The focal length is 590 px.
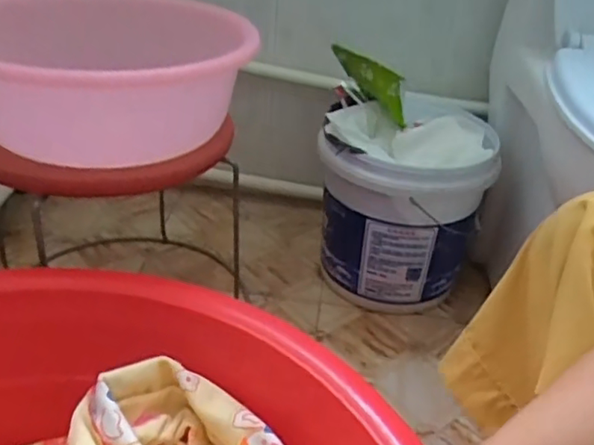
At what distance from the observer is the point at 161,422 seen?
1.799 ft

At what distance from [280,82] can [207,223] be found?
28.3 cm

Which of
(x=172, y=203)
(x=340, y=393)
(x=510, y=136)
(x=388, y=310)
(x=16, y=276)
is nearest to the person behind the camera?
(x=340, y=393)

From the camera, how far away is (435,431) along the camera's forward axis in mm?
737

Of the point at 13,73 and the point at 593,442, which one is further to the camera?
the point at 13,73

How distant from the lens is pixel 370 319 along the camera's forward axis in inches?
35.36

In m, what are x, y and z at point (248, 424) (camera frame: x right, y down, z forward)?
(-0.044, 0.183, 0.540)

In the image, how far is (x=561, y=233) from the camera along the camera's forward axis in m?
0.41

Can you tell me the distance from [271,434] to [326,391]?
65mm

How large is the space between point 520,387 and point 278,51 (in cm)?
69.8

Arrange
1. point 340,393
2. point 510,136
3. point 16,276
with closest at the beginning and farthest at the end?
point 340,393 < point 16,276 < point 510,136

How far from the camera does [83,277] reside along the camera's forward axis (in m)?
0.59

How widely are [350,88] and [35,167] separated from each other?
48.6 cm

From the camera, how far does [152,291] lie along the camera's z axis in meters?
0.59

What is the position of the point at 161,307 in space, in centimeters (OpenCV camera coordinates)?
(-13.3, 8.3, 58.3)

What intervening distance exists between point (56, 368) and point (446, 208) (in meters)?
0.51

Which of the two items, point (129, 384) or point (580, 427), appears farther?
point (129, 384)

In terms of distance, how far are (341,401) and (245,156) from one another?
673 millimetres

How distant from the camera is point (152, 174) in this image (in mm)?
613

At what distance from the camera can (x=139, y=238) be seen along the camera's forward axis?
101.6 centimetres

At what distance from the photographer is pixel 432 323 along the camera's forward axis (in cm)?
89.9

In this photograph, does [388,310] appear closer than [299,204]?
Yes

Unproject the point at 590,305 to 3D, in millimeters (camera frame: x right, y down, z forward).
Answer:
(185, 52, 370)
